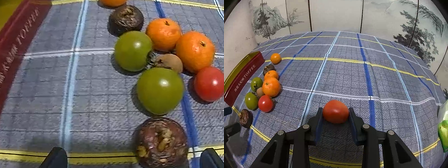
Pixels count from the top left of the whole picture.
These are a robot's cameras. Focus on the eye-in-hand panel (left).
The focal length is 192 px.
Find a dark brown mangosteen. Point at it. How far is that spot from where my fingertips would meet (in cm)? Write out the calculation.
Where the fingertips would meet: pixel (132, 146), depth ≈ 13.1 cm
Dark brown mangosteen: pixel (161, 143), depth ≈ 12.0 cm
Forward = object depth − fingertip depth = 12.0 − 13.1 = -1.1 cm
Right of the fingertips ≈ 1.9 cm
Down from the fingertips ≈ -0.4 cm
Total distance = √(forward² + right² + down²) = √((-1.1)² + 1.9² + (-0.4)²) = 2.2 cm
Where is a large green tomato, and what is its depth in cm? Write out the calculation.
Position in the image: (159, 90)
Edges: (143, 108), (175, 70)
Size in the image = √((175 − 143)² + (108 − 70)²) = 50 px
Real size ≈ 3.8 cm
Distance from the camera = focal length × real size ÷ size in the image = 192 × 3.8 ÷ 50 = 14.6 cm
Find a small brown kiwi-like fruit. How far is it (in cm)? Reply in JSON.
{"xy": [168, 63], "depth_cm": 16.1}
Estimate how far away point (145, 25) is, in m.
0.219
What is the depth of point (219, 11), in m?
0.260
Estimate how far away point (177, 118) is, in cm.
15.7
